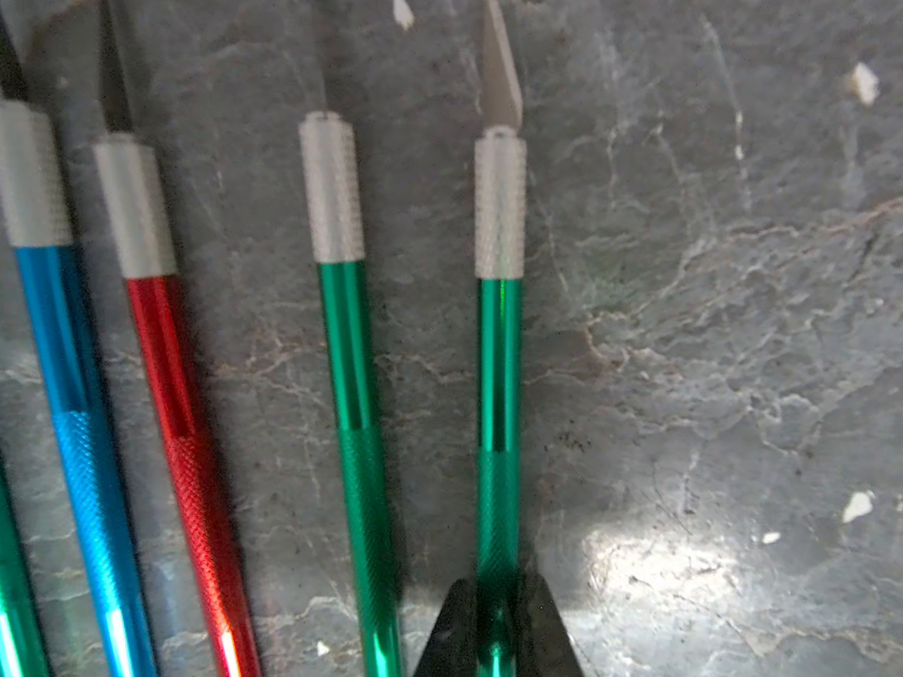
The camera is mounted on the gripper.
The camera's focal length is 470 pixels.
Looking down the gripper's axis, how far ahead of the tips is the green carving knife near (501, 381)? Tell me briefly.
The axial distance from the jaws to the green carving knife near (501, 381) is 0.007m.
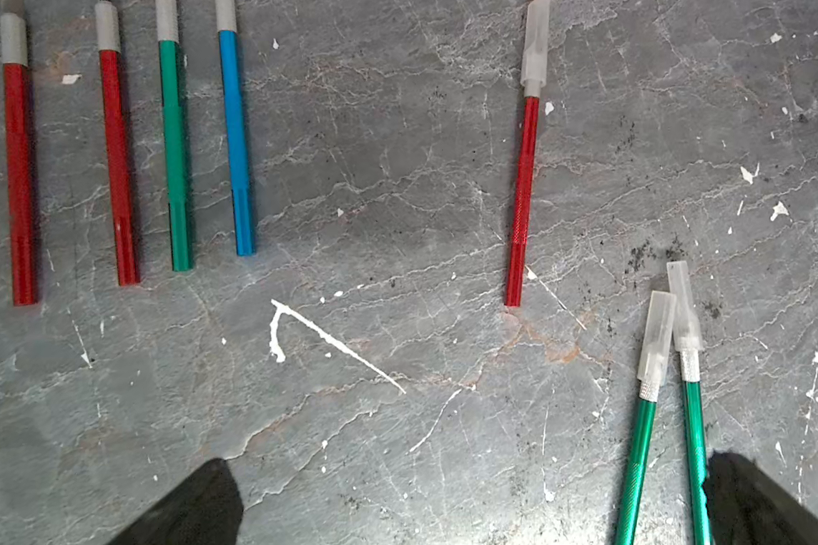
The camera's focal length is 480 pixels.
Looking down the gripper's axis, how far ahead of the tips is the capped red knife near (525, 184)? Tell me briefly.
The axial distance from the jaws to the capped red knife near (525, 184) is 0.147m.
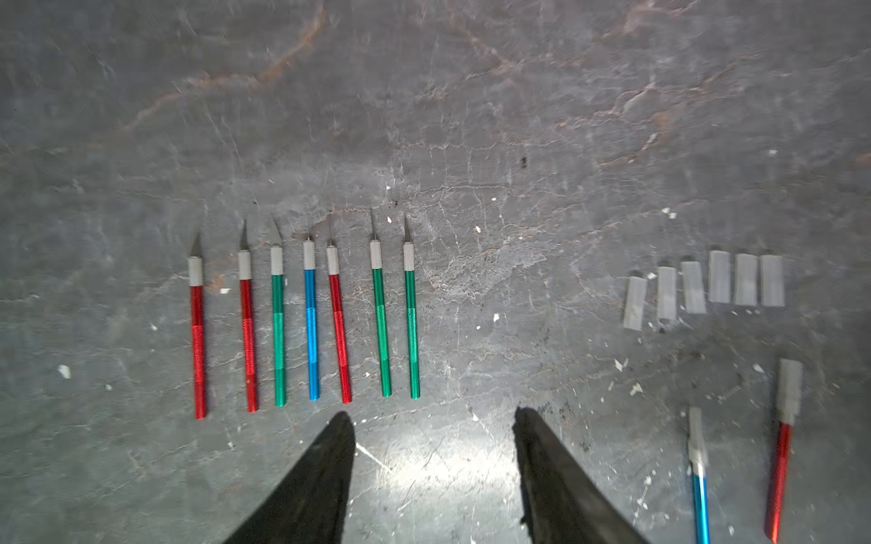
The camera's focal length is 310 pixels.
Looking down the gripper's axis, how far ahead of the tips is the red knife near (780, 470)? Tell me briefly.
The axial distance from the jaws to the red knife near (780, 470) is 0.092m.
